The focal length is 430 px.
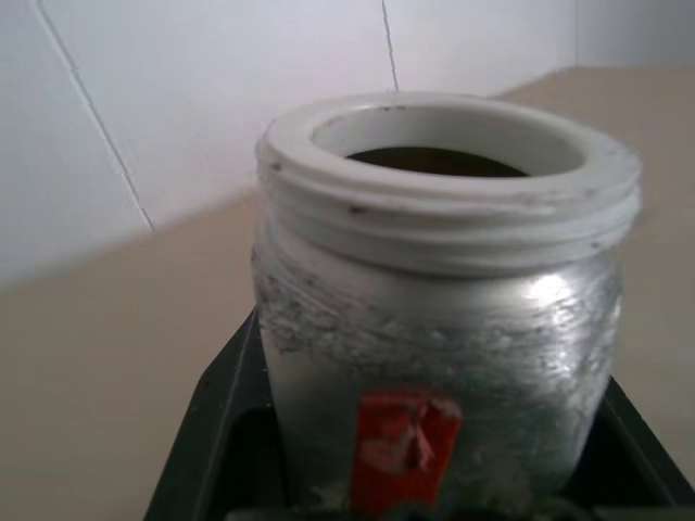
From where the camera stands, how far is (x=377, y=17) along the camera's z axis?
1.910ft

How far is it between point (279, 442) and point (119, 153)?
0.517 meters

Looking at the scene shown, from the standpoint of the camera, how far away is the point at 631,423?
0.210 ft

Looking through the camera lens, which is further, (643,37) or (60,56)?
(643,37)

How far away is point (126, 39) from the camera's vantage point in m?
0.452

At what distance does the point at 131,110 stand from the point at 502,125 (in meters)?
0.514

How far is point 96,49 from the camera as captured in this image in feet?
1.452

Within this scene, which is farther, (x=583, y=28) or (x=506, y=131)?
(x=583, y=28)

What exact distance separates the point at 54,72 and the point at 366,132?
1.680ft

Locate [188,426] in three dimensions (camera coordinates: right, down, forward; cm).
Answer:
(-2.3, 2.3, 6.0)

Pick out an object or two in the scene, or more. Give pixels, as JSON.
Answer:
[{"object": "silvery jar", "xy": [440, 314]}]

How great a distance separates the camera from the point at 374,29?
1.925ft

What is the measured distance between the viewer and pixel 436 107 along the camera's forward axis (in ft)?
0.211

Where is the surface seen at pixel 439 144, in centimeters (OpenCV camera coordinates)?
(1.4, -1.8, 6.5)

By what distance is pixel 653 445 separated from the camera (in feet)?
0.202

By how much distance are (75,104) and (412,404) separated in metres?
0.531

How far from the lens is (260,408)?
2.39 inches
